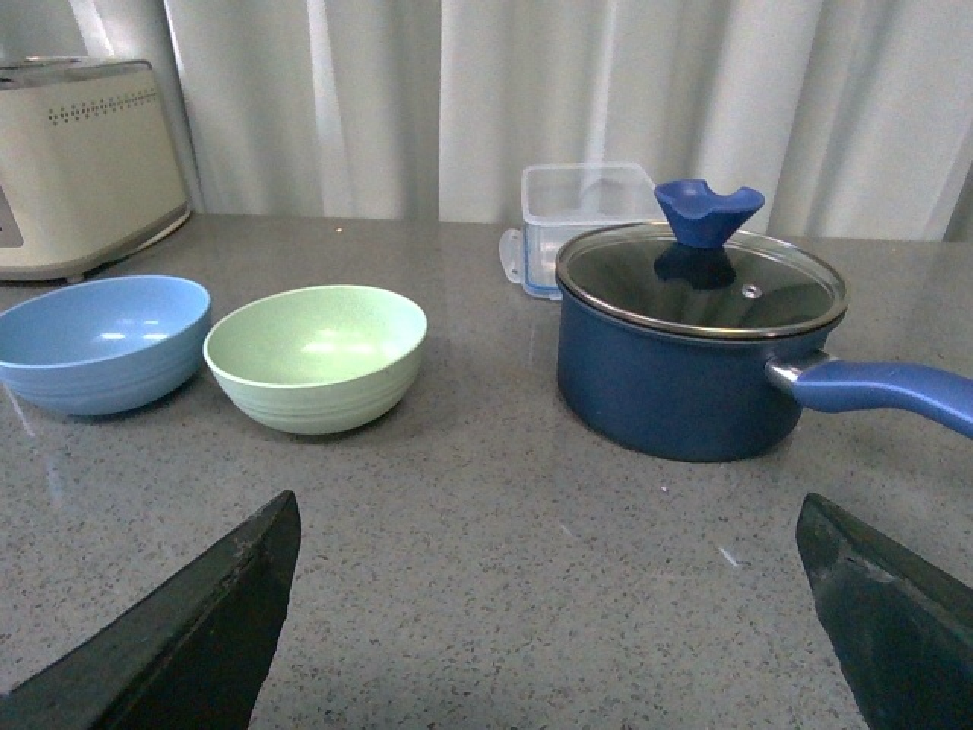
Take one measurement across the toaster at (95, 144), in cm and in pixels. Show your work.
Real size ≈ 19.6 cm
Edge pixels: (95, 60), (95, 266)
Apparent size = 266 - 60 = 206 px
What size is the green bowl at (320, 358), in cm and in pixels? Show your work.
Real size ≈ 12.1 cm
Edge pixels: (206, 360), (420, 360)
Apparent size = 420 - 206 = 214 px
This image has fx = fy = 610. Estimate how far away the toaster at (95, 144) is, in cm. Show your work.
Depth = focal length · real size / apparent size = 610 · 19.6 / 206 = 58.0 cm
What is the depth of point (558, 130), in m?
0.67
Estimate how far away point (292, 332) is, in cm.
41.2
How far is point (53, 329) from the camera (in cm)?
41.0
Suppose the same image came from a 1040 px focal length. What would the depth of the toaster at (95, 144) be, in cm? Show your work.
Depth = focal length · real size / apparent size = 1040 · 19.6 / 206 = 99.0 cm
